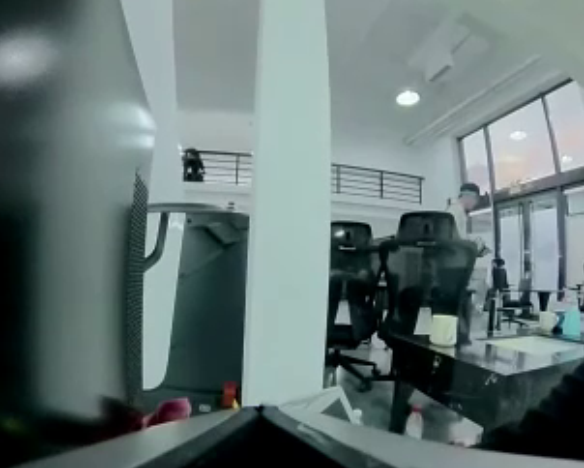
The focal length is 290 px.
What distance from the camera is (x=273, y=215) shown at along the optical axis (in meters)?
0.793

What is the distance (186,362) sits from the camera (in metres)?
1.090

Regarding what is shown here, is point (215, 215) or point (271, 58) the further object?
point (215, 215)

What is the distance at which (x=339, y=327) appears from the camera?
1918 mm

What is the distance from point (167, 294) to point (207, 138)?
19.692ft

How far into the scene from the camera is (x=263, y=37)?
0.860 metres

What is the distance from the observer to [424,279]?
60.94 inches

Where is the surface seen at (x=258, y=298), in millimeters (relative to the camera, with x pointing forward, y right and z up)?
(758, -88, -172)

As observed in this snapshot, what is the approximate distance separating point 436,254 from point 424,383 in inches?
32.89

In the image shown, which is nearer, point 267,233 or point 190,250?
point 267,233

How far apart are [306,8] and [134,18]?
152.8 cm

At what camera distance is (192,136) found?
6328 mm

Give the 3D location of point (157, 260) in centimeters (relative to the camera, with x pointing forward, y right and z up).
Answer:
(115.1, -56.9, -10.5)

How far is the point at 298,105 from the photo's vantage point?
0.854 m

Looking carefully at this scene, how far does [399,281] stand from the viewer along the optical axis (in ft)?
5.373

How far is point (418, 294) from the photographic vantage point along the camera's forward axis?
5.181 ft

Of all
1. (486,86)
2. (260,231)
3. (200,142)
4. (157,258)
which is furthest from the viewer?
(200,142)

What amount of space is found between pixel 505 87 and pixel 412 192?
324.3 centimetres

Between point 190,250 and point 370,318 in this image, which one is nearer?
point 190,250

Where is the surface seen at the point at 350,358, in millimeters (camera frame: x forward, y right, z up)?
(2154, 479, -968)

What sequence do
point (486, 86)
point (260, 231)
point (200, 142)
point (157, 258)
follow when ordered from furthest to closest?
point (200, 142) → point (486, 86) → point (157, 258) → point (260, 231)

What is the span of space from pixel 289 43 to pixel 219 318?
1.055 meters

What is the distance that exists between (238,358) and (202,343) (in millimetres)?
169
